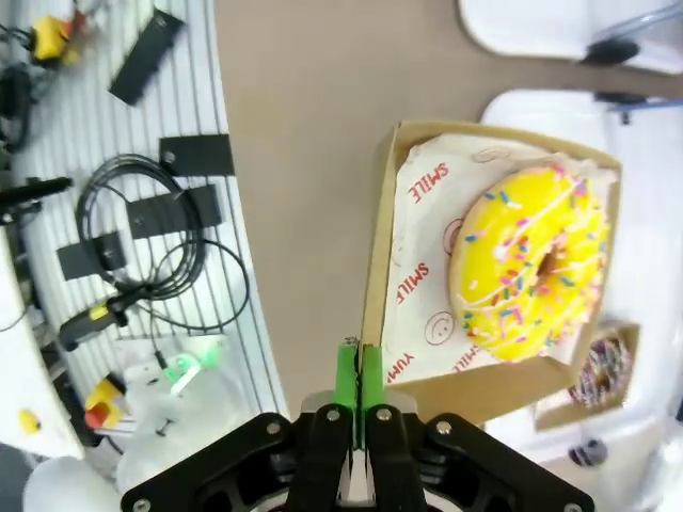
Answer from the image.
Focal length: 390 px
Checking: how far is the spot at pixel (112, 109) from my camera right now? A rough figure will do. Around 0.50 meters.
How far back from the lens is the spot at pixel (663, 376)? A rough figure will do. 0.41 meters from the camera.
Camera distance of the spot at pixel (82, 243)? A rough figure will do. Somewhere near 0.53 meters.
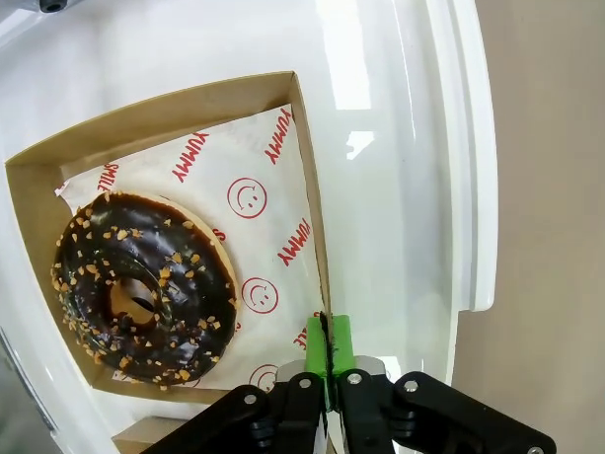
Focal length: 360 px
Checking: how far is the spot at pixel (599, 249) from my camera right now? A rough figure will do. Around 0.15 meters.
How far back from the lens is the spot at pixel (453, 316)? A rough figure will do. 0.15 meters from the camera.
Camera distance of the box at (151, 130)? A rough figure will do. Somewhere near 0.14 meters.
